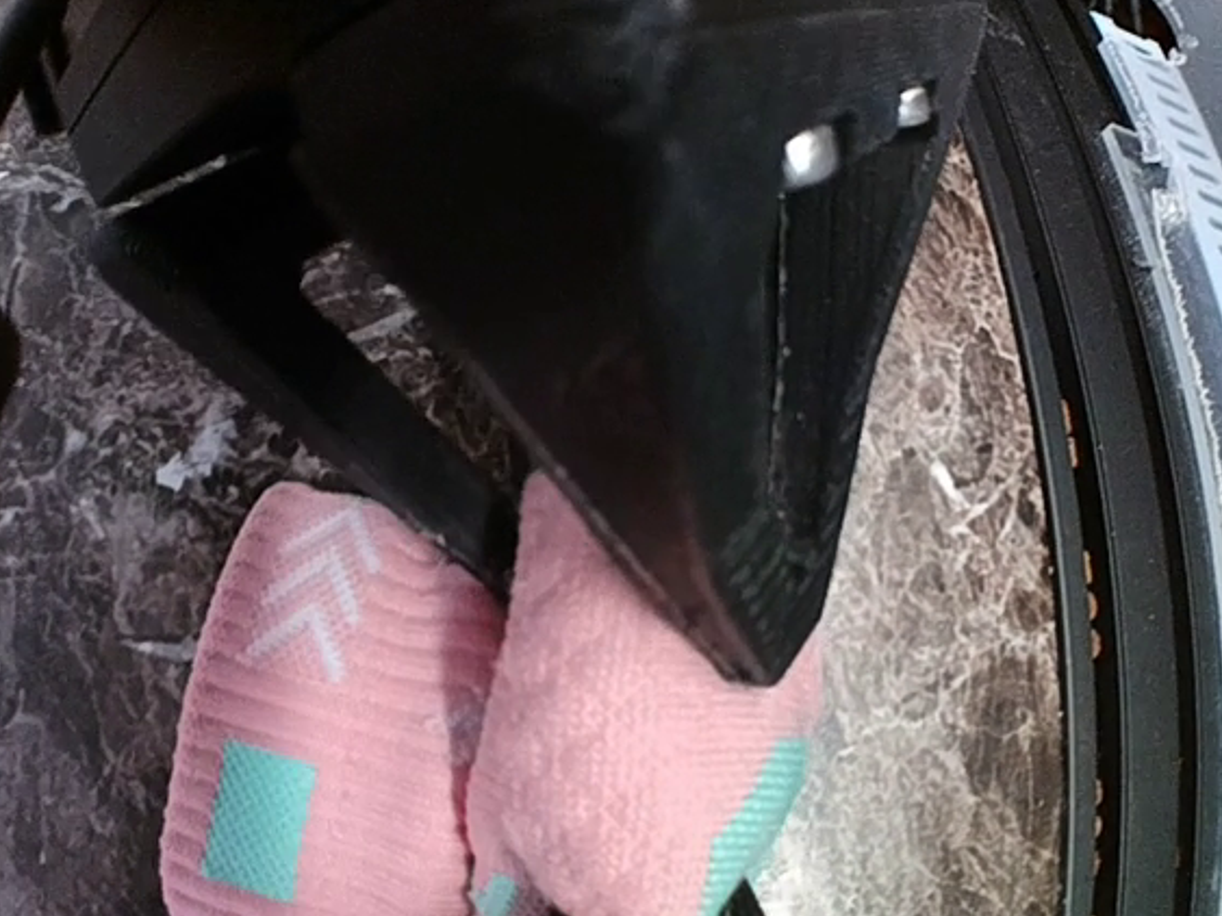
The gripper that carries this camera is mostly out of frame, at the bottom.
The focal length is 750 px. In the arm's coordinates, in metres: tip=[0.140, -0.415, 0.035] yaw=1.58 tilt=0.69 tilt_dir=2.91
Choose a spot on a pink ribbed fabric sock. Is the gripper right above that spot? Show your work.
Pink ribbed fabric sock: at (637, 780)
Going straight down, the gripper lands at: (623, 858)
Gap right in the picture ~ -0.006 m
Gap up in the picture ~ 0.019 m
Picture right, in the arm's axes = (cos(yaw), sin(yaw)) = (cos(1.58), sin(1.58)) = (-0.009, 1.000)
Picture up, in the arm's axes = (-sin(yaw), cos(yaw)) = (-1.000, -0.009)
Move = gap right * picture right + gap up * picture up = -0.006 * (-0.009, 1.000) + 0.019 * (-1.000, -0.009) = (-0.019, -0.006) m
Target = tip + move = (0.140, -0.415) + (-0.019, -0.006) = (0.121, -0.421) m
Length of the move = sqrt((-0.019)**2 + (-0.006)**2) = 0.01992 m
Lined up (within 0.02 m)? 0.01992 < 0.02, so yes
